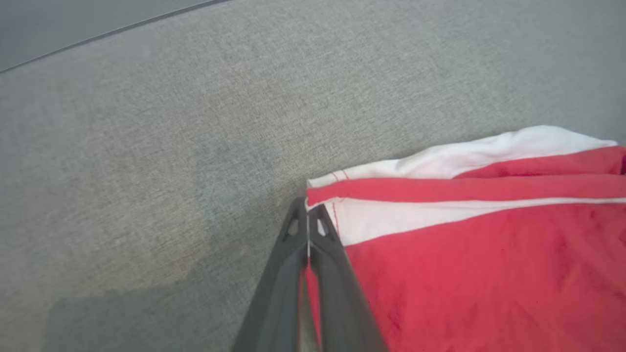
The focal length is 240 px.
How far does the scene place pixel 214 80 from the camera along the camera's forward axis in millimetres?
144

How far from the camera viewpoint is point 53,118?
12.0 centimetres

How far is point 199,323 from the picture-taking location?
4.52 inches

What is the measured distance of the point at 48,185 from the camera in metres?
0.112

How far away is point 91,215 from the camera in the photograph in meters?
0.113

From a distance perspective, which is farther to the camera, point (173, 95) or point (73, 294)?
point (173, 95)

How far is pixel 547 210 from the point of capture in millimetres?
138

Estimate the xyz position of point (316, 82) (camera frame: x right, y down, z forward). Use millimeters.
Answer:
(3, -50, 141)

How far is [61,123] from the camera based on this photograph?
12.0 centimetres

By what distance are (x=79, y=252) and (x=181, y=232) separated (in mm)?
45

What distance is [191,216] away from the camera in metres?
0.125

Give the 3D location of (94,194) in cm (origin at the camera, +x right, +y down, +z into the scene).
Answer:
(-10.7, 1.3, 11.6)

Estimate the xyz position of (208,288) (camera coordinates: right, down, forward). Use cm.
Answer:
(-5.1, 6.0, 11.9)

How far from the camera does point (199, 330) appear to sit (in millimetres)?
114

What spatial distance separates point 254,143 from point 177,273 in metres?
0.078

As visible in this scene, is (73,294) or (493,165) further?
(493,165)

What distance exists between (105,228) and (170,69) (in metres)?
0.090

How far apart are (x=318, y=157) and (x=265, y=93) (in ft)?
0.165

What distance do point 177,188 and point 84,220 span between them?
0.144 feet

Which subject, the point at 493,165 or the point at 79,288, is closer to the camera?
the point at 79,288

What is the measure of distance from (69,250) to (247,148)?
0.096 meters
